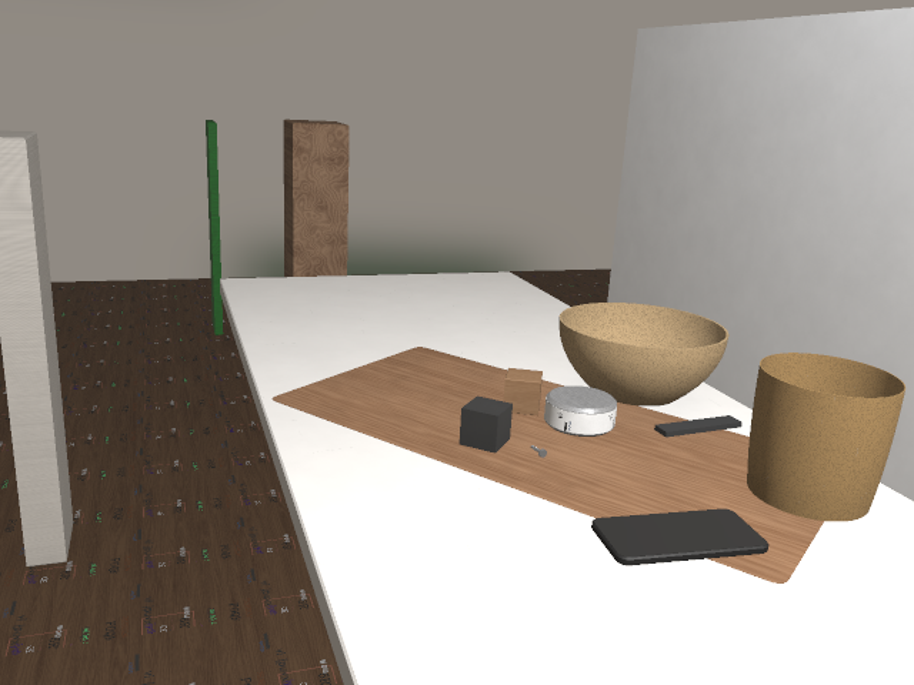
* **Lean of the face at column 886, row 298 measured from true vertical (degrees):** 0
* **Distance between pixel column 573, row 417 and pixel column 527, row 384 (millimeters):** 80
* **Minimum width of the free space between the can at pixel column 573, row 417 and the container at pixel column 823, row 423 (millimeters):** 160
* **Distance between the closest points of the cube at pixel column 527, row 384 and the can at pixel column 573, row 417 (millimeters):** 9
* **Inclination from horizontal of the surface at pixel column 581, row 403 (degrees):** 2
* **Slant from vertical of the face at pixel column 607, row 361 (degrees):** 16
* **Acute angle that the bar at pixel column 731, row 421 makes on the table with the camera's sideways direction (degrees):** 23
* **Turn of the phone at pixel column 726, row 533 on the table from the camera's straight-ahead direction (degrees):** 76
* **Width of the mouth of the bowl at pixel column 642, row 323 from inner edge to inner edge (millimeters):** 213
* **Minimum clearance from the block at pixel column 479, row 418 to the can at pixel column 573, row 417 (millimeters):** 61
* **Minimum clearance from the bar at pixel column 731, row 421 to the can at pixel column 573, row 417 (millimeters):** 48
